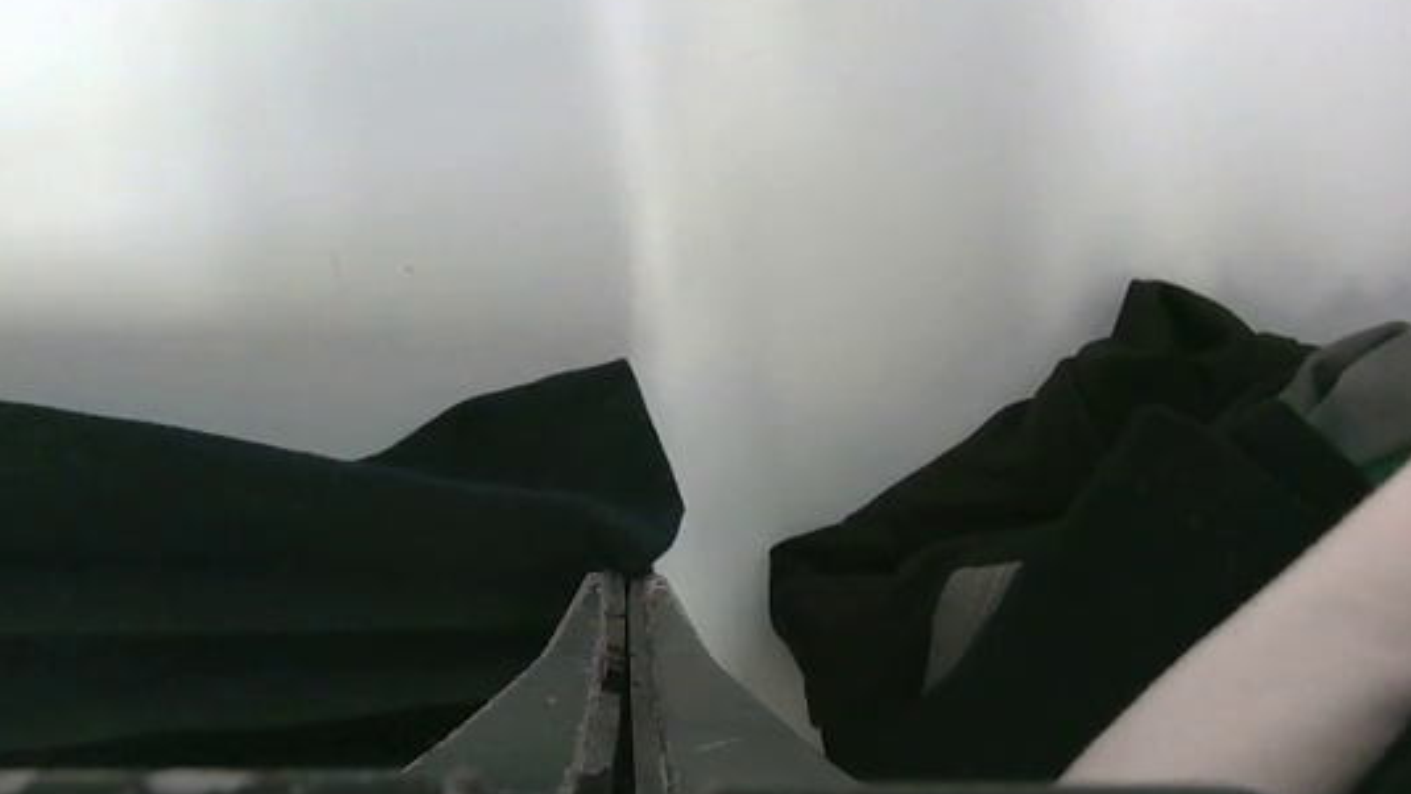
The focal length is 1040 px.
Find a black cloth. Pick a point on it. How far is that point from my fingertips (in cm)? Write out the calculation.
Where the fingertips would meet: pixel (628, 591), depth ≈ 14.9 cm
Black cloth: pixel (855, 586), depth ≈ 22.8 cm
Ahead = object depth - fingertip depth = 22.8 - 14.9 = 7.9 cm
Right of the fingertips ≈ 5.0 cm
Down from the fingertips ≈ 0.8 cm
Distance = √(ahead² + right² + down²) = √(7.9² + 5.0² + 0.8²) = 9.4 cm
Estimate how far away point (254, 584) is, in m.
0.24
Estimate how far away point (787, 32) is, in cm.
24.7
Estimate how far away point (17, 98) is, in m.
0.26
